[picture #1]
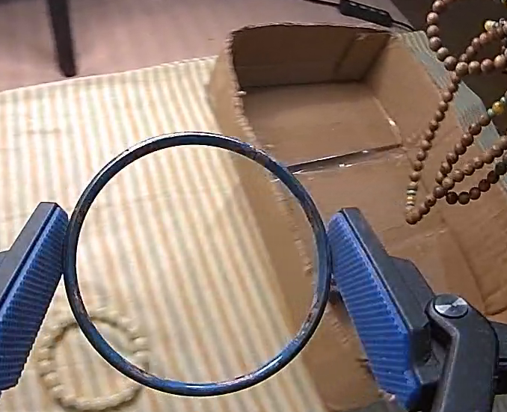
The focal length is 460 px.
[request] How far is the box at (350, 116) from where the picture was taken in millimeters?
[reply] 383
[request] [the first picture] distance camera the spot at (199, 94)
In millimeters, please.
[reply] 352
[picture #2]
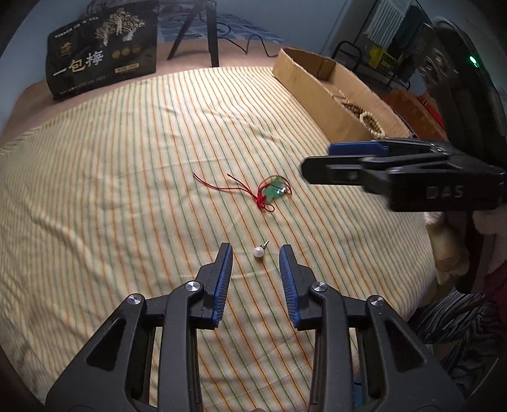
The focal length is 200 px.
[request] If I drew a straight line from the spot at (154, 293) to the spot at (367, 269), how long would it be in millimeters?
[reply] 206
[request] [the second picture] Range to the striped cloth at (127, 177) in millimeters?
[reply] 161
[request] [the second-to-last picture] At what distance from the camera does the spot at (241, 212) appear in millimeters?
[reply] 310
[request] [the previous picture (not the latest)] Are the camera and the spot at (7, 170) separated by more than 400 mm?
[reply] No
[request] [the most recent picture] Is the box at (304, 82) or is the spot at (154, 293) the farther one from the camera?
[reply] box at (304, 82)
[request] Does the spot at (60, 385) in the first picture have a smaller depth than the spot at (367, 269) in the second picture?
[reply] No
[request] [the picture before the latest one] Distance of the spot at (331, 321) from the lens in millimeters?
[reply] 224
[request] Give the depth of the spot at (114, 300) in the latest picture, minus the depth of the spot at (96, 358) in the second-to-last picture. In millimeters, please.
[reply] -126
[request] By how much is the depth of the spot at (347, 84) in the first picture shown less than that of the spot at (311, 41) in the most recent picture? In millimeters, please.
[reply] 1087
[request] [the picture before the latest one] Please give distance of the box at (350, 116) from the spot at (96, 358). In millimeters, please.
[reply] 275
